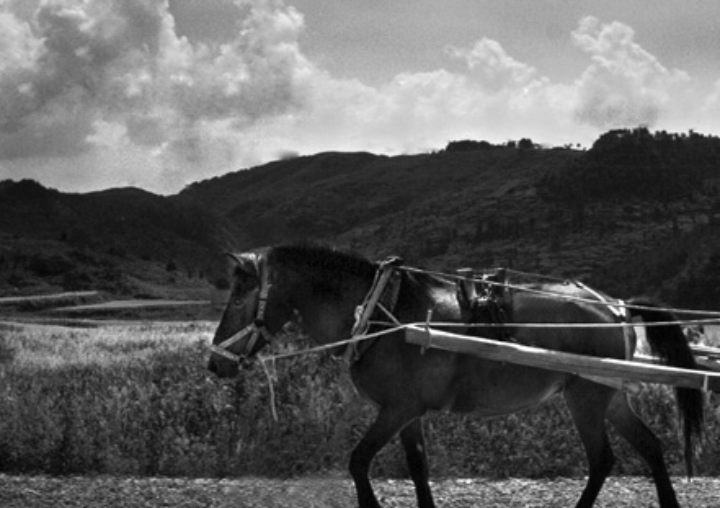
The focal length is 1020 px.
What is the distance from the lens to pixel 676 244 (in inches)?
1729

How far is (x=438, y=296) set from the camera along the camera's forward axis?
750 cm

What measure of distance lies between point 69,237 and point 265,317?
248 feet

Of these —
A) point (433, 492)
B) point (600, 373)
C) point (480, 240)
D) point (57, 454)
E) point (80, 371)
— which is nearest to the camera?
point (600, 373)

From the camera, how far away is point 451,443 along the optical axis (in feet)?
35.6

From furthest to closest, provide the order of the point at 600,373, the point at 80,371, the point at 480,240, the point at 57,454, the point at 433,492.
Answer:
the point at 480,240 > the point at 80,371 > the point at 57,454 > the point at 433,492 > the point at 600,373

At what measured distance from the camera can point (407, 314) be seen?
288 inches

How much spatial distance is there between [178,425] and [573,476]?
4.35m

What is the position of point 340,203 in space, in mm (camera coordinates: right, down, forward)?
(-1318, -3773, 76274)

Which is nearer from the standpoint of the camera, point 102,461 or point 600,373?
point 600,373

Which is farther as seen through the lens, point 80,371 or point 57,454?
point 80,371

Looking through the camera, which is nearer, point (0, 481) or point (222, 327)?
point (222, 327)

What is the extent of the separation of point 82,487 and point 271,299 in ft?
9.33

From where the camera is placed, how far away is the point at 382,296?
23.7 feet

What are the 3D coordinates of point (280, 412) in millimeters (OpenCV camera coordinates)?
(-853, 1744, 11631)

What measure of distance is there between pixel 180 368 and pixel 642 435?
10.5m

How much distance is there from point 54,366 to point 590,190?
34.1 meters

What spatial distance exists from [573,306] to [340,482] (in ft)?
10.0

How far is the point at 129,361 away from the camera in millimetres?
21928

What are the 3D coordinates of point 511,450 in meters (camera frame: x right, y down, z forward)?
(1.57, 2.01, 10.52)

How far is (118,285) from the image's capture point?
211 feet

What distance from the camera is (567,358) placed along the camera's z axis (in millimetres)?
6898

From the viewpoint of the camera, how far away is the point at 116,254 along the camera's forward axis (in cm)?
7287
